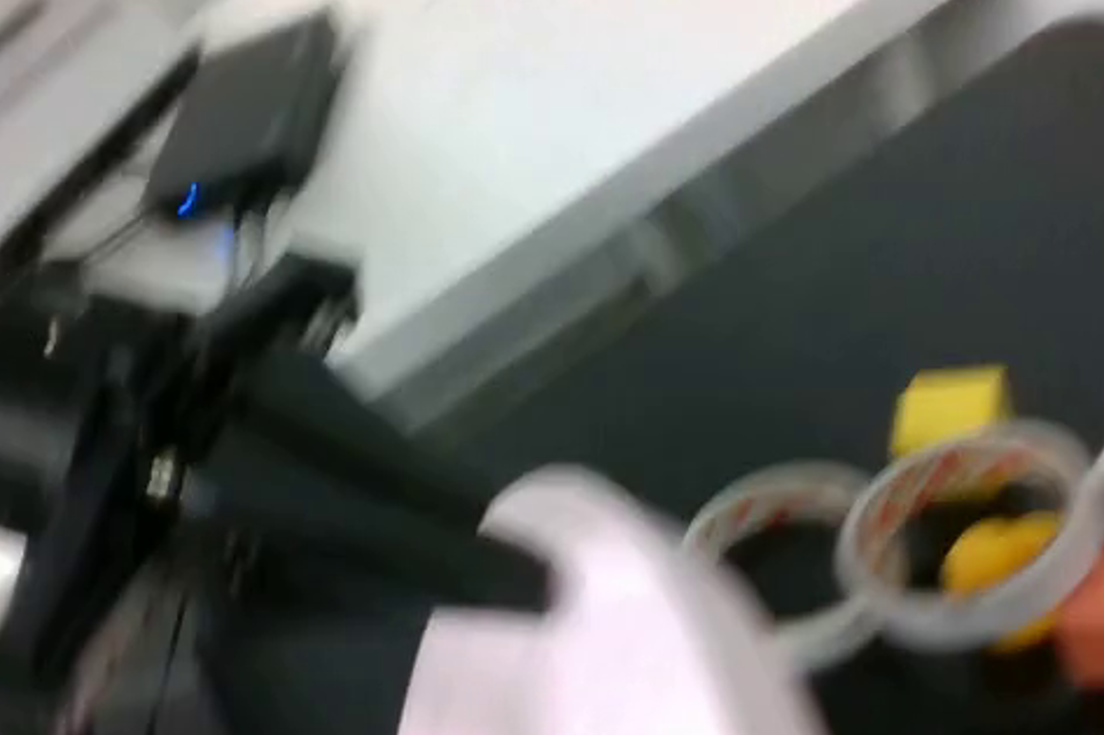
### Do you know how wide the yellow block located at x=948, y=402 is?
I'd say 44 millimetres.

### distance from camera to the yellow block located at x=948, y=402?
The camera is 568 millimetres from the yellow block located at x=948, y=402.

